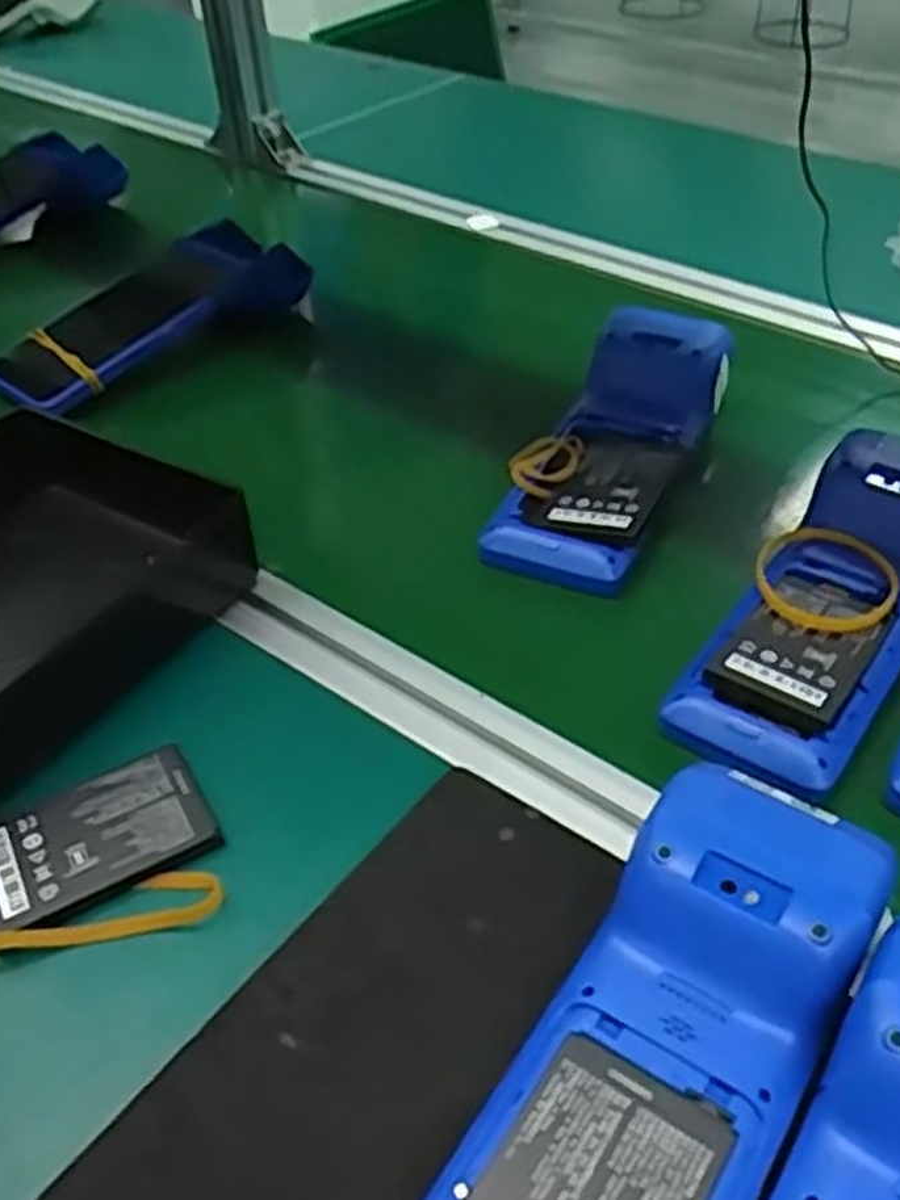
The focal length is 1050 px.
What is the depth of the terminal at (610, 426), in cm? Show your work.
Edges: (686, 315), (539, 580)
Physical size ≈ 17.3 cm
Size in pixels = sqrt((686 - 539)^2 + (580 - 315)^2) = 303 px
Depth = focal length * physical size / size in pixels = 1050 * 17.3 / 303 = 60.0 cm
